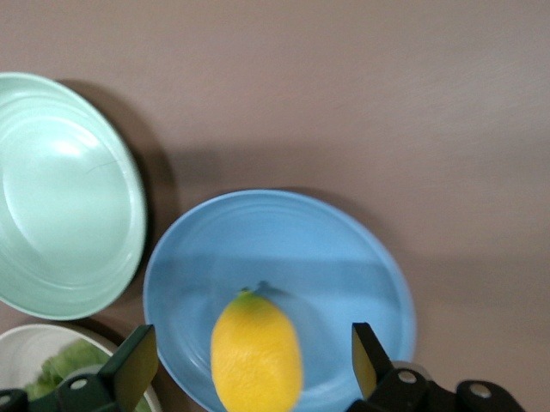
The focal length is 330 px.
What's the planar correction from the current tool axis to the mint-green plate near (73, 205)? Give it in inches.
Left: 6 in and up: 2 in.

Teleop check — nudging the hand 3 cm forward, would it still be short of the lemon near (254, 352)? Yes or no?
Yes.

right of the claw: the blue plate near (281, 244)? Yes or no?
Yes.

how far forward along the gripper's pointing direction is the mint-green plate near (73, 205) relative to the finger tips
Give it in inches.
5 in.

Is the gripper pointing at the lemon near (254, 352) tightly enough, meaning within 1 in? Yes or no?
No.

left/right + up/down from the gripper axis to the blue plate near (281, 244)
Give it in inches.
Right: 1 in and up: 1 in.

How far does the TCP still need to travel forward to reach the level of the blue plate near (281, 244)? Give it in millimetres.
82 mm.

